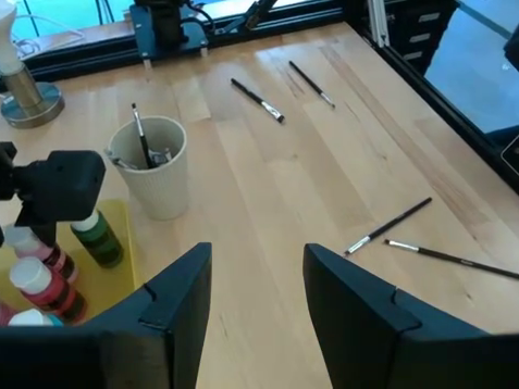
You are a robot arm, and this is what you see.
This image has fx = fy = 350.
- How far is the white cap at (31, 275) in front of your fingers, counting only the direction they point?
- About 159 mm.
- If the gripper moves 300 mm in the direction it points, is it still short of the yellow tray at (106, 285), or not? (yes/no)
- No.
- Estimate the sideways and vertical offset of the yellow tray from the gripper's line of sight.
- 143 mm to the left; 171 mm down.
